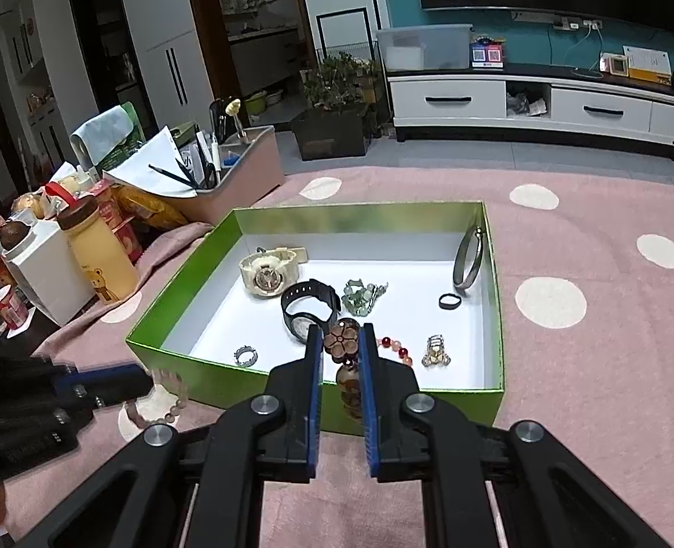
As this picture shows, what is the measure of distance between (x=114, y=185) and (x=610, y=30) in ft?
7.490

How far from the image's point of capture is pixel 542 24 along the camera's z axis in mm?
1329

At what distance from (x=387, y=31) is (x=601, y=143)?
1260mm

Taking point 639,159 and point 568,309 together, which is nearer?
point 568,309

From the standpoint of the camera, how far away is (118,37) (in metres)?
2.841

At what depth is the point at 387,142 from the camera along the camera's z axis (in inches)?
73.59

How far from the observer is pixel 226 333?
0.343 m

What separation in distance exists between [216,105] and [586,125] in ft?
5.711

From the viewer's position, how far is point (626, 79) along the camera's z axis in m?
1.182

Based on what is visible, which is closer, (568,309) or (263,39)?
(568,309)

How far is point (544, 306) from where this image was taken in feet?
0.954

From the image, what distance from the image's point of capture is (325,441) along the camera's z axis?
242 mm

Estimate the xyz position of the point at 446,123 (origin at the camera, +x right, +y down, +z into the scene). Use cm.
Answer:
(56.4, -77.0, 165.9)

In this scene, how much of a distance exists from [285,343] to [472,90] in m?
1.667

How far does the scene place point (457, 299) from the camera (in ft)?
1.053

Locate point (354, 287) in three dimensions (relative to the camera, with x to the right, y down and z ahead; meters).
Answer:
(0.017, 0.013, 0.335)

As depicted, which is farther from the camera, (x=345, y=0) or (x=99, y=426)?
(x=345, y=0)
